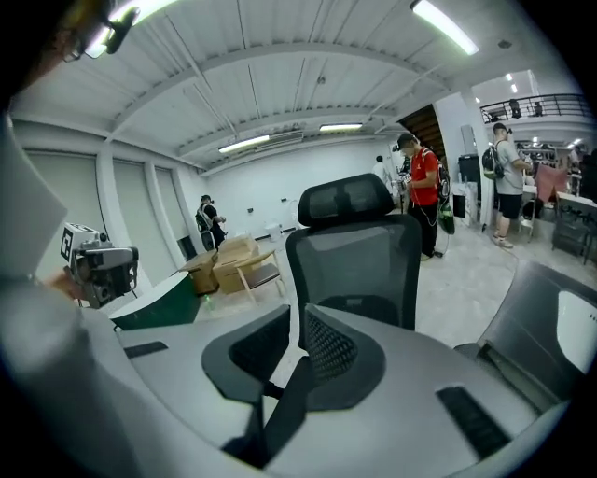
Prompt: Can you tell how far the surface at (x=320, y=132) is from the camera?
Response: 12.5 feet.

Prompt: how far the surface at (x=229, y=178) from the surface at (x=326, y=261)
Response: 15.4 feet.

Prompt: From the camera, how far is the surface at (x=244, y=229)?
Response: 14.9 feet.

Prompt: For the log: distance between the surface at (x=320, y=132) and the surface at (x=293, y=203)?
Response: 8.1 feet.

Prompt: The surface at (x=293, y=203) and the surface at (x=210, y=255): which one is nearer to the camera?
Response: The surface at (x=210, y=255).

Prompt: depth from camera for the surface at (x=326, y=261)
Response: 1.8 feet.

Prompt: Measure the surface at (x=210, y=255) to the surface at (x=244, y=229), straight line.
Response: 7.5 feet.

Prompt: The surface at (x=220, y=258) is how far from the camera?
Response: 6.9 feet.

